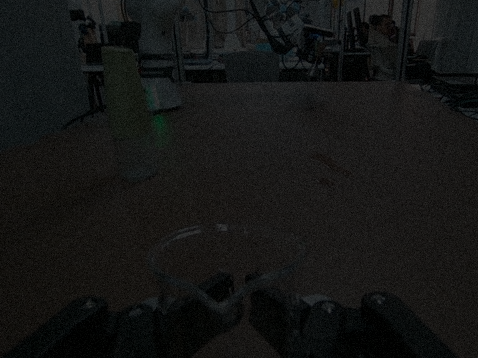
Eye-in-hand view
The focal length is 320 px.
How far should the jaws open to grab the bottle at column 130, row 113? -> approx. 7 cm
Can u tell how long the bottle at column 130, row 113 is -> approx. 24 cm
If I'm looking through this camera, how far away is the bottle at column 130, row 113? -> approx. 56 cm
